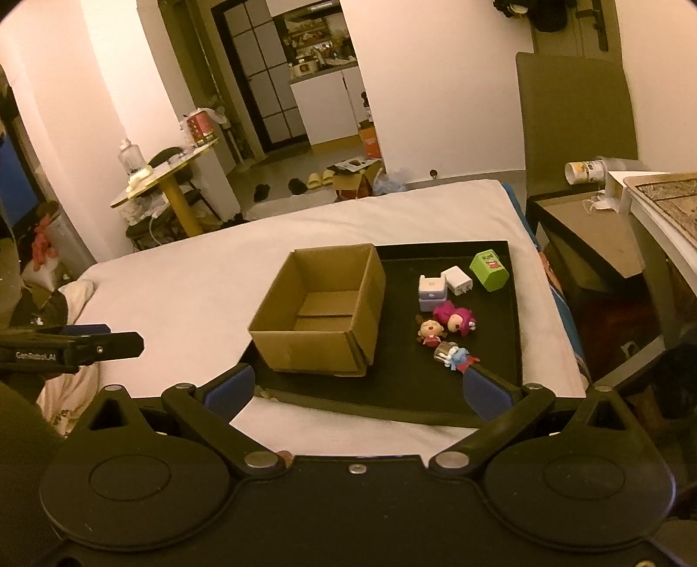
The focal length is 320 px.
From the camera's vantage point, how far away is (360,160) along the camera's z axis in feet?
6.258

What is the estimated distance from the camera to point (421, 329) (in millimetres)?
474

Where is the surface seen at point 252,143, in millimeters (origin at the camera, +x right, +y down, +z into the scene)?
(-1225, -1667, 3357)

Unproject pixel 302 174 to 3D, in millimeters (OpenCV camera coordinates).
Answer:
(-458, -942, 2566)

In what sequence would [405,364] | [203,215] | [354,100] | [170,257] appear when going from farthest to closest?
1. [354,100]
2. [203,215]
3. [170,257]
4. [405,364]

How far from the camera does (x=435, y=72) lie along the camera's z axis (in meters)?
1.369

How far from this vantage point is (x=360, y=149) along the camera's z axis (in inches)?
104.27

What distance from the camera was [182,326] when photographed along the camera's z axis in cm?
69.5

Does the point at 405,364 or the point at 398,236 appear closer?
the point at 405,364

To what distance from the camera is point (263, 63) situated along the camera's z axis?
2805 mm

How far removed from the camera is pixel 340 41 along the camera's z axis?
249.5cm

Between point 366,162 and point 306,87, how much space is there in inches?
53.34

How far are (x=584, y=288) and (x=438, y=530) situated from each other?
60.9 centimetres

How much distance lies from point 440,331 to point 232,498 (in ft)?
1.482

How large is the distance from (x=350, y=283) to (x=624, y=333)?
0.659 metres

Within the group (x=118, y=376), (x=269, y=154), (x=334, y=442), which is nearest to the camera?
(x=334, y=442)

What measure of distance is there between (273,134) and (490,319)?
3.662 meters

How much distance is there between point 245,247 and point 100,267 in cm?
101.7

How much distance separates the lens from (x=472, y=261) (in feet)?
1.771

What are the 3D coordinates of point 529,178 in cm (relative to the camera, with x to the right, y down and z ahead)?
(49.1, -31.4, 80.0)

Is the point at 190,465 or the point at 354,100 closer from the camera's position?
the point at 190,465

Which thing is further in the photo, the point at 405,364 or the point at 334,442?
the point at 405,364

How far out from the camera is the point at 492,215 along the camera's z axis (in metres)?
0.678
